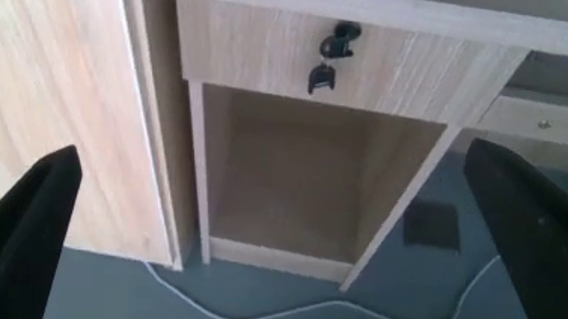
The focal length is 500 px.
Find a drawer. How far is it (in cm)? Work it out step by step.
Location: (421, 75)
Opposite edges: (181, 37), (499, 88)
Apparent size = √((499 − 181)² + (88 − 37)²) = 322 px
Real size ≈ 28.7 cm
Distance = focal length × real size ÷ apparent size = 500 × 28.7 ÷ 322 = 44.6 cm
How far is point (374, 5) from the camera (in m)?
0.36
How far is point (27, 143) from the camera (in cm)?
60.4
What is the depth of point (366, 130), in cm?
89.3
